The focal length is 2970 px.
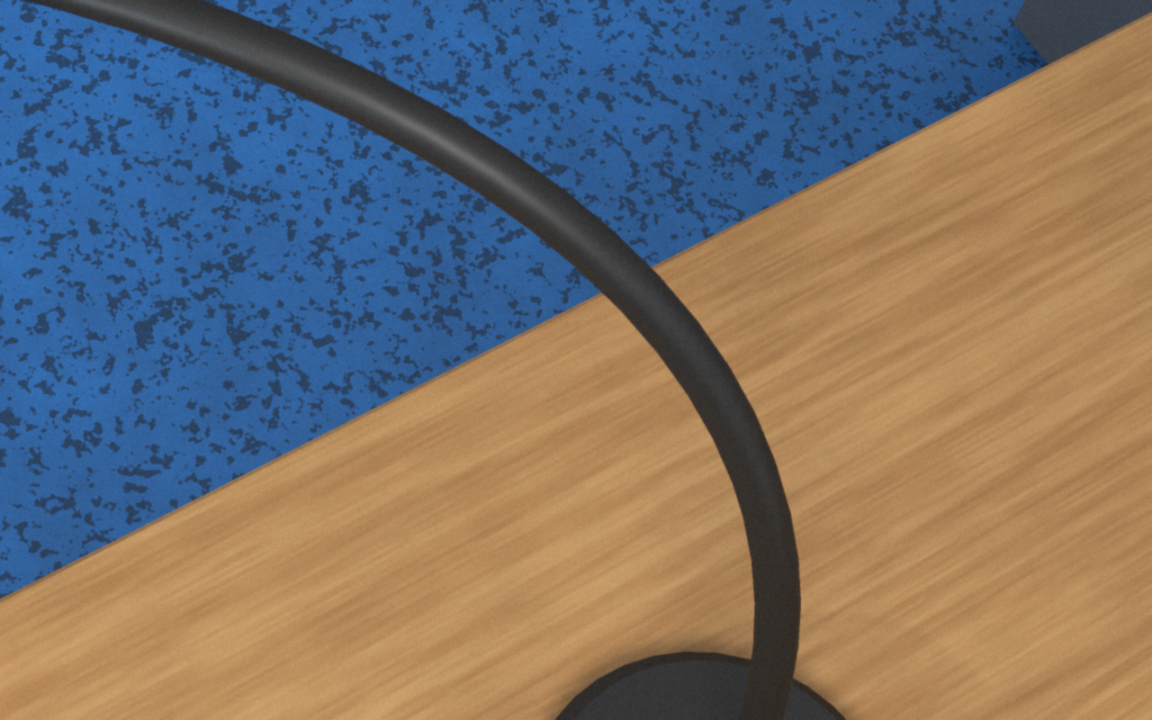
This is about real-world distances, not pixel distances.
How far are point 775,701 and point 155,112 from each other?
104.2 cm

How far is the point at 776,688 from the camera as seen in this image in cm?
76.5

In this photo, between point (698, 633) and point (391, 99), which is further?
point (698, 633)

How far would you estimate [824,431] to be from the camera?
0.944 meters

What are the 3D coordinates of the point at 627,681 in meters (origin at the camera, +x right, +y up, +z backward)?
(0.015, -0.094, -0.866)

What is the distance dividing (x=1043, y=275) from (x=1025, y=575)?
11.4 cm

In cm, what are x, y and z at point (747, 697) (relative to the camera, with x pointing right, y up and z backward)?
(4.5, -8.8, -77.7)

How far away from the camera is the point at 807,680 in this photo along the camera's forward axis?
2.947 ft

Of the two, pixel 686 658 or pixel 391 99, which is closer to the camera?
pixel 391 99

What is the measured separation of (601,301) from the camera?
3.125 ft

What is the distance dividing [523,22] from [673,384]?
912 millimetres

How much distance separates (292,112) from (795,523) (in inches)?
35.04

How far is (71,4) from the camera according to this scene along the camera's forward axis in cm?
64.4

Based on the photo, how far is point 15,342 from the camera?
1647 mm

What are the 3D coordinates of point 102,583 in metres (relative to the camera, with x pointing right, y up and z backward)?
(-0.139, -0.066, -0.870)

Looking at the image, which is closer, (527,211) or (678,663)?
(527,211)

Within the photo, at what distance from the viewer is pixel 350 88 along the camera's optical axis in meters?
0.634

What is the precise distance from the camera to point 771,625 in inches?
29.07

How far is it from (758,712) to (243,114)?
1.033 metres

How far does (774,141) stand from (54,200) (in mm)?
438

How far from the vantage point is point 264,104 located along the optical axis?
175.8 centimetres
